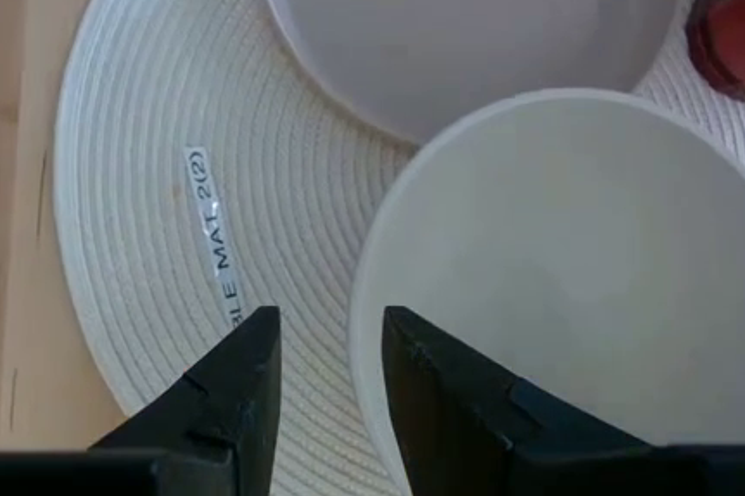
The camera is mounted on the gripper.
- Does reaching the small white bowl at (x=578, y=306) mean moving the hand left or right? Format: JSON
- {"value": "right"}
